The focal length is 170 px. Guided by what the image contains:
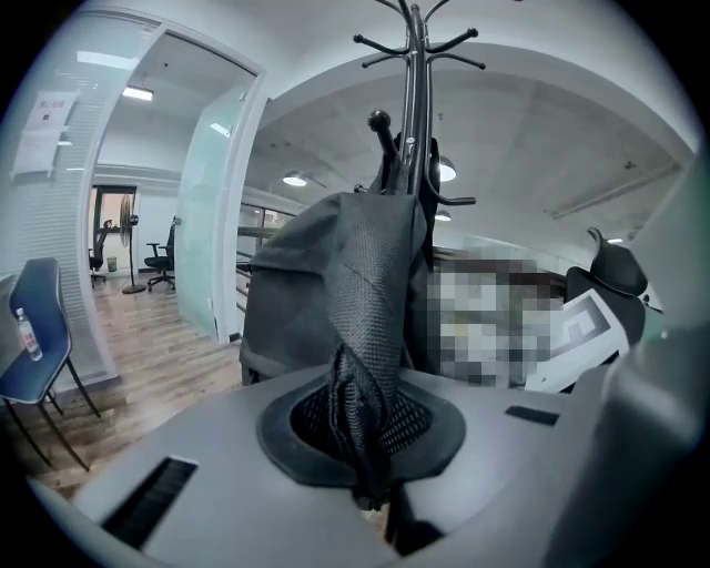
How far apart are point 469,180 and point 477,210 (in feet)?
3.399

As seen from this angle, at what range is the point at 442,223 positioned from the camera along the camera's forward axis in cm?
448.6

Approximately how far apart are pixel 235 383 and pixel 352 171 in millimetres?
4689

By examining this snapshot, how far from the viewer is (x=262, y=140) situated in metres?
2.703

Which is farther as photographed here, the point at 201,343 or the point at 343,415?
the point at 201,343

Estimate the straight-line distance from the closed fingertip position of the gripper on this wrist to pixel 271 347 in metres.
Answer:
0.101

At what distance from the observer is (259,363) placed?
157 millimetres

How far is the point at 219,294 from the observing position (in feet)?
3.566

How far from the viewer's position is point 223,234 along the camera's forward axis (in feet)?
3.311

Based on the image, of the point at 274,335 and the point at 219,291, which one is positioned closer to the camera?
the point at 274,335

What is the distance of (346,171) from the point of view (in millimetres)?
3907

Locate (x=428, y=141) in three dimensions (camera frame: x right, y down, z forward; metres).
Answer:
(0.124, -0.229, 0.214)

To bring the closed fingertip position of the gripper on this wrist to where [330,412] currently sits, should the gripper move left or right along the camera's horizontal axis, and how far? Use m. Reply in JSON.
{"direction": "left", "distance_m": 0.020}

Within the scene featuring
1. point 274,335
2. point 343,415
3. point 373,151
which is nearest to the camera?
point 343,415

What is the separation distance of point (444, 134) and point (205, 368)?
4499 millimetres

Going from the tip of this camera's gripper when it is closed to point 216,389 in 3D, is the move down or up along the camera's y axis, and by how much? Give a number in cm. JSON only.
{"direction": "down", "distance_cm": 61.3}

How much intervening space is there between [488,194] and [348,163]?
148.61 inches

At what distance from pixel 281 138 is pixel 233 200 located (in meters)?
3.053

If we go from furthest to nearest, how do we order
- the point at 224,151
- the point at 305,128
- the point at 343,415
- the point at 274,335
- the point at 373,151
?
1. the point at 373,151
2. the point at 305,128
3. the point at 224,151
4. the point at 274,335
5. the point at 343,415

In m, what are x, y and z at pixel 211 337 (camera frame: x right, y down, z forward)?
(-1.266, 0.511, 1.196)

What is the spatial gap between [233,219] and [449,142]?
12.475 feet

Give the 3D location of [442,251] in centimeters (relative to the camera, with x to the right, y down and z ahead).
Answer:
(32.1, -10.7, 55.7)

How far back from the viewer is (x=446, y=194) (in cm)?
392.3

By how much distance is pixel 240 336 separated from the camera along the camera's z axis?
1.302m

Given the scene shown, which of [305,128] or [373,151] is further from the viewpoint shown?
[373,151]

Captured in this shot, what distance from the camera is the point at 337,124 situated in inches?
96.40

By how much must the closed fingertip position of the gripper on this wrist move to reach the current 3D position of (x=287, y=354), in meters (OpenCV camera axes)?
(-0.069, 0.016, 0.035)
